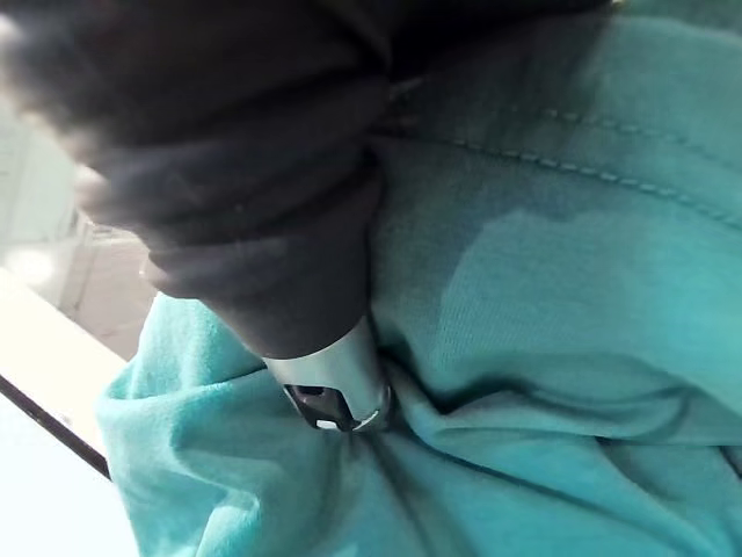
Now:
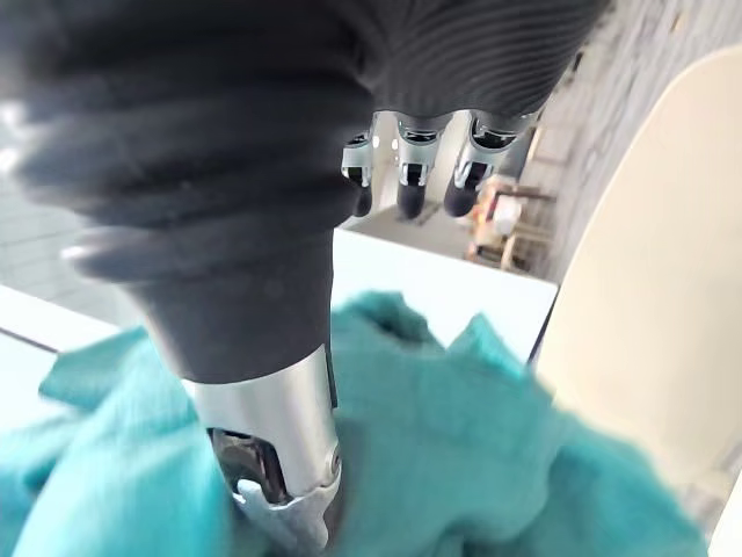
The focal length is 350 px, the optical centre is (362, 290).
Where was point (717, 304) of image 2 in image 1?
out of view
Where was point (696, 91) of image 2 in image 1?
out of view
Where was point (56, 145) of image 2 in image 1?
moved
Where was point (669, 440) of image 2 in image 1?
out of view
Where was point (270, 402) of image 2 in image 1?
moved
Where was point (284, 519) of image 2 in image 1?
moved
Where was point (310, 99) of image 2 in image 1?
on the gripper
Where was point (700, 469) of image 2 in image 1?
out of view
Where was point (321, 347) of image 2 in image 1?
on the gripper
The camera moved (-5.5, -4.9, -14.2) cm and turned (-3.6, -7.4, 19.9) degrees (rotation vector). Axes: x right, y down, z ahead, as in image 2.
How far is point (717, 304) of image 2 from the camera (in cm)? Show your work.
Same point in image 1: out of view, so can't triangulate
Estimated depth ≈ 30.1 cm
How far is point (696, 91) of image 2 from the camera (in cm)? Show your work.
Same point in image 1: out of view, so can't triangulate
Estimated depth ≈ 26.6 cm
